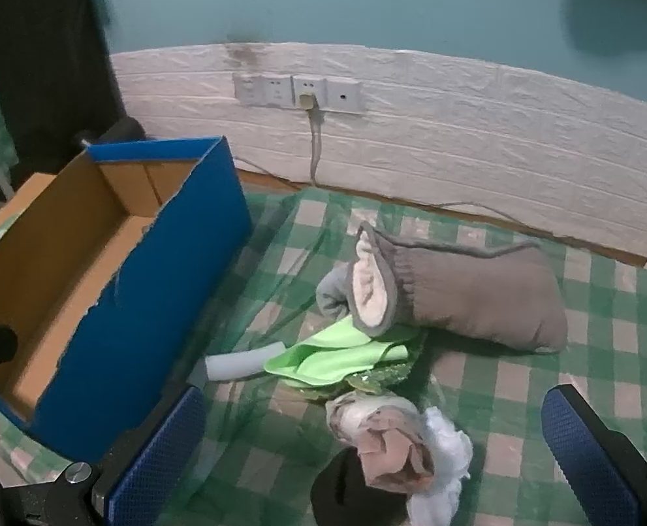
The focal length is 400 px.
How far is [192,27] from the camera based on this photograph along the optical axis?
2.835ft

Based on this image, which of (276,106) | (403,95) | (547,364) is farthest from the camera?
(276,106)

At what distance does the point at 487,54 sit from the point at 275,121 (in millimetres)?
541

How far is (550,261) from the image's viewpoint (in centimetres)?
36.9

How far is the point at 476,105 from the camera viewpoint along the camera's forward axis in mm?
730

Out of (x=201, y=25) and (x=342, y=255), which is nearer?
(x=342, y=255)

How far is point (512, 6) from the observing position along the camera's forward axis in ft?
1.82

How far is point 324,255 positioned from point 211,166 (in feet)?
0.47

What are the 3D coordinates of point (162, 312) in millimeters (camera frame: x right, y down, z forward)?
(-134, 40, 313)

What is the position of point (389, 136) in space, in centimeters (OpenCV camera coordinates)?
(14.5, -28.7, 87.8)

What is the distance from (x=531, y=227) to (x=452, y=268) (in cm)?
70.3

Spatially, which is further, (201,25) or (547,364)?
(201,25)

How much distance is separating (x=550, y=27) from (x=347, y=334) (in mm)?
651

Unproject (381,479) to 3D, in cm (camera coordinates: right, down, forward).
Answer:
(2.8, 11.6, 19.2)

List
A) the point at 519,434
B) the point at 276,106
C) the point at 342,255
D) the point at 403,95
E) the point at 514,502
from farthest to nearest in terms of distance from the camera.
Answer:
the point at 276,106 > the point at 403,95 > the point at 342,255 > the point at 519,434 > the point at 514,502

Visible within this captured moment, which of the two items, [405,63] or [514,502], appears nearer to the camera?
[514,502]

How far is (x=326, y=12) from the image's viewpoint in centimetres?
71.7

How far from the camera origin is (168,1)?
0.82m

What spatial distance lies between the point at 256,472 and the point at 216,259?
0.20 m

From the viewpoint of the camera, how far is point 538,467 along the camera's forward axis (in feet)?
0.83

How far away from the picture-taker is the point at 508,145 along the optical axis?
2.487 ft

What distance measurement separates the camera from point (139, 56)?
0.99 m

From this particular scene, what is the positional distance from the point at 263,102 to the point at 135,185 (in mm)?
577
